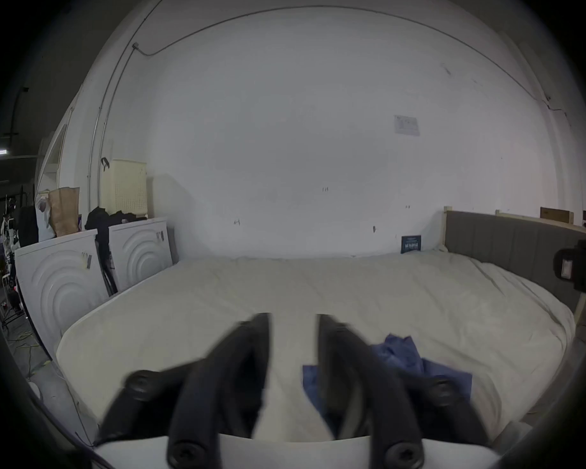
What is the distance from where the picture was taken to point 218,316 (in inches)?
20.69

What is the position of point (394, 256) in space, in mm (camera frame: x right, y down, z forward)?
(657, 143, 1052)

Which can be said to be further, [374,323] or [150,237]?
[150,237]

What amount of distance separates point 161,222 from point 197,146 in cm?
66.1

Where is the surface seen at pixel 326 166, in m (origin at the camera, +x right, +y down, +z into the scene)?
(0.224, -0.458, 1.158)

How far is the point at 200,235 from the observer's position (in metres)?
1.331

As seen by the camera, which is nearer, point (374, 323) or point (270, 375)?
point (270, 375)

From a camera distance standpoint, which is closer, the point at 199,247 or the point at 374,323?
the point at 374,323

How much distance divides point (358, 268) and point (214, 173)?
3.879 ft

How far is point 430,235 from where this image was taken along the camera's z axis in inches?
44.78

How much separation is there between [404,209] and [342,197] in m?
0.478

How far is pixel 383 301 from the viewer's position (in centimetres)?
56.8

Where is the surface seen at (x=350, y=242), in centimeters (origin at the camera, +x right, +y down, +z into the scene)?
(39.9, 5.6, 121.4)

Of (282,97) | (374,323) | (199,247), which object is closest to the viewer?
(374,323)

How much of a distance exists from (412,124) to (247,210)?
142.2cm

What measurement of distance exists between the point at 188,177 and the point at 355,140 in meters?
1.299

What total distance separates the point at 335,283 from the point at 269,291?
0.936ft

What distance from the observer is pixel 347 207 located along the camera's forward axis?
1.185 metres

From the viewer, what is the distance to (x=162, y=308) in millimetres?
541

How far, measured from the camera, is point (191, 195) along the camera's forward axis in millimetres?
1293

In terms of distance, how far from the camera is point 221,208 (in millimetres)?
1280

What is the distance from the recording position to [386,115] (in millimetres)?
1041

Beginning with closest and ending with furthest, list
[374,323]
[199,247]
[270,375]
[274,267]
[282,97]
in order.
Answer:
[270,375]
[374,323]
[274,267]
[282,97]
[199,247]
